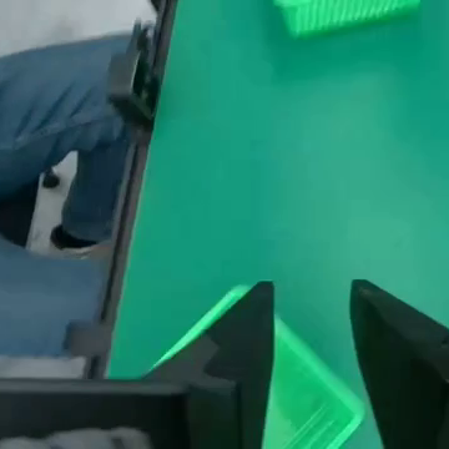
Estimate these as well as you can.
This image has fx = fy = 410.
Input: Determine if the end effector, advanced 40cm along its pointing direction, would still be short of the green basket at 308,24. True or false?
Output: False
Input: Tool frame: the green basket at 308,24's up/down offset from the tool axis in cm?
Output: Up 10.2cm
